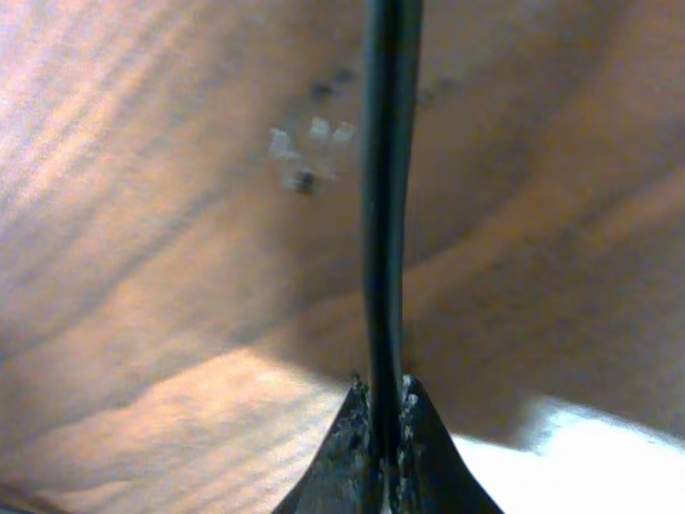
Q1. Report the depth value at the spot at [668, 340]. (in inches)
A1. 3.0

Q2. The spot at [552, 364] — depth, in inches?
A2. 3.4

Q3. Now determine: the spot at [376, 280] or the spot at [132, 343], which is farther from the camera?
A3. spot at [132, 343]

